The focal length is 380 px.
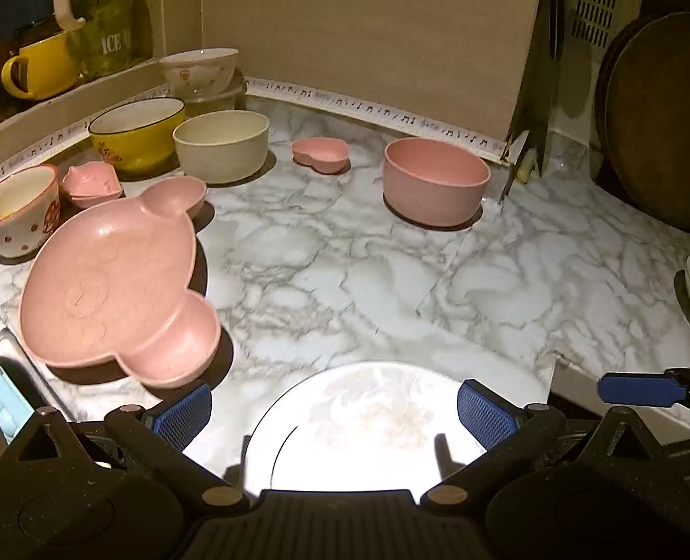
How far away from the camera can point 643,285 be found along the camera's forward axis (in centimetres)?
35.9

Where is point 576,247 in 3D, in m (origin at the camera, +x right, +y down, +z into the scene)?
(0.275, -0.041, 0.395)

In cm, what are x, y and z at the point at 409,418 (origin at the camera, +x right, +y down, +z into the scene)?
(4.0, 8.5, 22.3)

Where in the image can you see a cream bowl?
[222, 142]

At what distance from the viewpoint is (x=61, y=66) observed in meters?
0.337

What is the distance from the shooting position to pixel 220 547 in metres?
0.044

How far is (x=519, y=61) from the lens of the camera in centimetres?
33.2

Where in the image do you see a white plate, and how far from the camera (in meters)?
(366, 427), 0.218 meters

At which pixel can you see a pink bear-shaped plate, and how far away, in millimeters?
(119, 284), 289 millimeters

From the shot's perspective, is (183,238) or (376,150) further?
(376,150)

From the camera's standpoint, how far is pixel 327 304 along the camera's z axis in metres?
0.297

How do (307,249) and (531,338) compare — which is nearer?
(531,338)

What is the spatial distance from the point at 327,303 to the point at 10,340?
0.310 m

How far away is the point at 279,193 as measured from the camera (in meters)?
0.412

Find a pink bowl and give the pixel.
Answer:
(435, 181)

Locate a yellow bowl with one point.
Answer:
[137, 127]

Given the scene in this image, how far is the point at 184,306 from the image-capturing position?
0.249m

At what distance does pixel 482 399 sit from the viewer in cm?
12.1

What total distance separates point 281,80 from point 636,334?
0.553 m

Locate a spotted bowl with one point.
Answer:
[14, 209]

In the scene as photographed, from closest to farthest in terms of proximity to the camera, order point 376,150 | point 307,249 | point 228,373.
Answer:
1. point 228,373
2. point 307,249
3. point 376,150

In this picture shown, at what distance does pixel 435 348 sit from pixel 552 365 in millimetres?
100

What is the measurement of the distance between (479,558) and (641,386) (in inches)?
7.89
